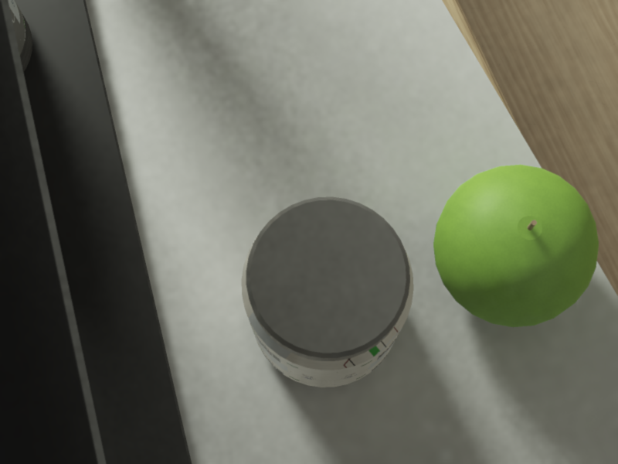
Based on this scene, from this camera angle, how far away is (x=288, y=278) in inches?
18.48

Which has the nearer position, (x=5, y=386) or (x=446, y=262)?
(x=5, y=386)

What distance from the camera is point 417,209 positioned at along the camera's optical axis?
0.59m

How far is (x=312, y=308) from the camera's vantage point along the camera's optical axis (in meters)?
0.47

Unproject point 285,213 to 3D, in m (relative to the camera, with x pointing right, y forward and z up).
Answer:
(-0.010, 0.476, 0.008)

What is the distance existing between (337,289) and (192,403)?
0.14 m

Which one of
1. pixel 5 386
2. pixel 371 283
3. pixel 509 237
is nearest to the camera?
pixel 5 386

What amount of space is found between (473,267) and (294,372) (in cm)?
10.0

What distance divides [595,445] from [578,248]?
114 millimetres

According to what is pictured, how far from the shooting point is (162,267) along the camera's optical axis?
0.58 m

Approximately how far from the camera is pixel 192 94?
60.3 cm

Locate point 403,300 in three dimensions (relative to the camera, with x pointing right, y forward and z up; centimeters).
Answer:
(4.1, 46.8, -3.0)

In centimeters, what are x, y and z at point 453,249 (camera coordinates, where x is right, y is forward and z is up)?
(7.1, 52.1, -0.8)

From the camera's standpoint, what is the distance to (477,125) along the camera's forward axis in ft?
1.96

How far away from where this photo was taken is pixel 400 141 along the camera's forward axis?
59.6 cm

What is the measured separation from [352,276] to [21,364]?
0.625 ft

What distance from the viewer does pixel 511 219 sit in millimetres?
508

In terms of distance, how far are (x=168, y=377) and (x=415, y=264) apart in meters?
0.14

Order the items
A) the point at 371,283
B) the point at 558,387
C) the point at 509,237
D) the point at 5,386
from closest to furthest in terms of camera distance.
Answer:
the point at 5,386 → the point at 371,283 → the point at 509,237 → the point at 558,387

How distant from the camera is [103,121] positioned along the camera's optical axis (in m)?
0.59

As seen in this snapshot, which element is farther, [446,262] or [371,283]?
[446,262]

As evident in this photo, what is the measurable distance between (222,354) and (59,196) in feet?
0.40

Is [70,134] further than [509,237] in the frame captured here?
Yes
